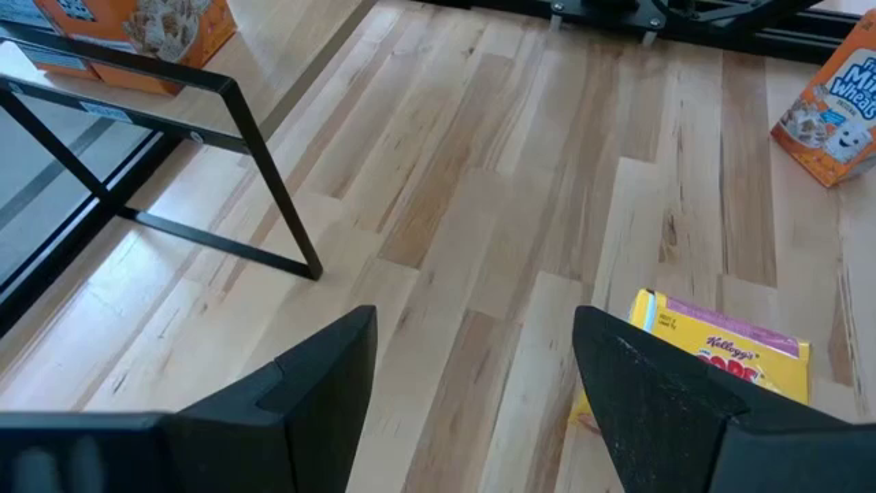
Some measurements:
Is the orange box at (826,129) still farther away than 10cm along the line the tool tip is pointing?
Yes.

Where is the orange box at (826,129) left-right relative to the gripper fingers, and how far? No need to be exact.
Right by 13in.

